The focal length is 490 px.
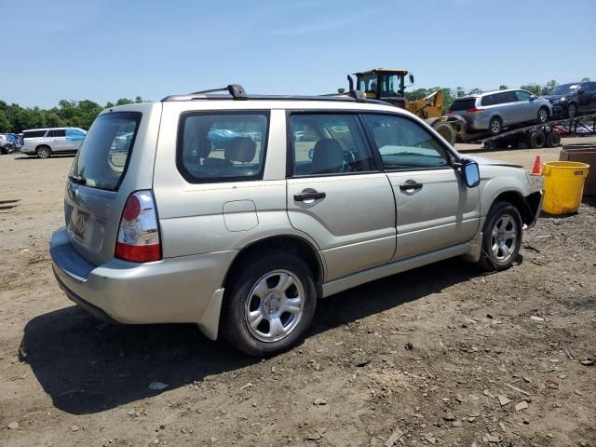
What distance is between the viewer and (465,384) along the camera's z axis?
3.04 metres

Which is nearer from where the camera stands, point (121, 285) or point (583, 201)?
point (121, 285)

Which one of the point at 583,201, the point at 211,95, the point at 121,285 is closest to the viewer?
the point at 121,285

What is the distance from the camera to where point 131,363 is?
3.44 metres

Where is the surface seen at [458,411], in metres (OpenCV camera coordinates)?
(0.92, 1.07, 2.77)

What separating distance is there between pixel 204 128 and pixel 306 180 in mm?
809

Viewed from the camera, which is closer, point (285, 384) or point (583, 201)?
point (285, 384)

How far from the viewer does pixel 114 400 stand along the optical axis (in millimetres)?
2990

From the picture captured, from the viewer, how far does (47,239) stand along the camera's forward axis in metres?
7.07

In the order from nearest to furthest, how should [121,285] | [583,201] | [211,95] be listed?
[121,285]
[211,95]
[583,201]

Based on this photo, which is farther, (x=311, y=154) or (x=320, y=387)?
(x=311, y=154)

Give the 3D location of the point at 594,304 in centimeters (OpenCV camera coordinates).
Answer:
(255, 70, 417)

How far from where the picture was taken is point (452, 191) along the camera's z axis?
4414 mm

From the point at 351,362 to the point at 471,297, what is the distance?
167cm

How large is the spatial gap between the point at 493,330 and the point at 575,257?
7.88 feet

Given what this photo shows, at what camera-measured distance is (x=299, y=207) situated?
134 inches

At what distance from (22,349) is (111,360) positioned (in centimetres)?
80

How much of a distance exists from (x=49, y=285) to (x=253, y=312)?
2.90 m

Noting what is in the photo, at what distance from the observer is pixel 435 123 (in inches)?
744

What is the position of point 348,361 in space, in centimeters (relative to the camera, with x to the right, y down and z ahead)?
(35, 96, 338)

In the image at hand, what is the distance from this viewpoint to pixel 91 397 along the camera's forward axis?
303 cm

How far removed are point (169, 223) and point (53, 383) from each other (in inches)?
54.7

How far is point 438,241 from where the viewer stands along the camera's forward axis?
4.38m
